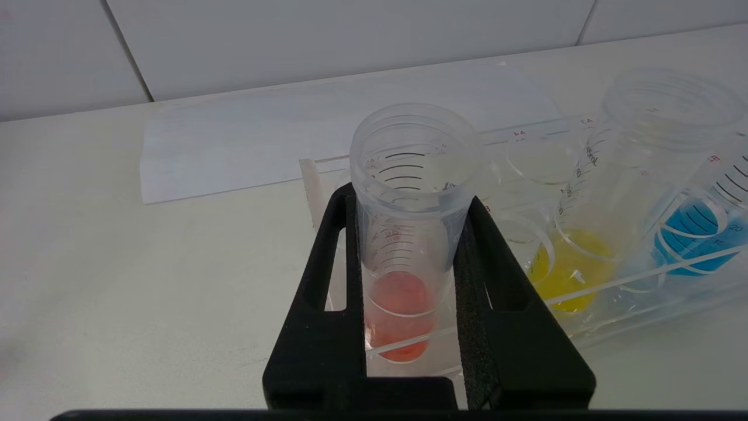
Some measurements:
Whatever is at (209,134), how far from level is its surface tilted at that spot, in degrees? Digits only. 4
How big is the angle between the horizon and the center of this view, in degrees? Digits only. 51
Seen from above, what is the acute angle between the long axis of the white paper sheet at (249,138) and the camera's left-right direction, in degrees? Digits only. 17
